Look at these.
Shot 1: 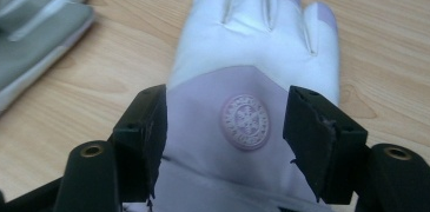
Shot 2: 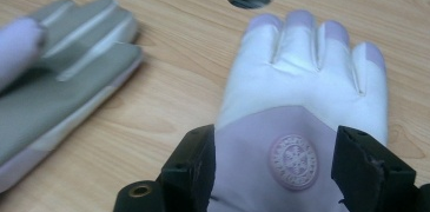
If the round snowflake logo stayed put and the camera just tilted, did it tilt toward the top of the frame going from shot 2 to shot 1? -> no
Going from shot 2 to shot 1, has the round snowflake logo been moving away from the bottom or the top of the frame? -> the bottom
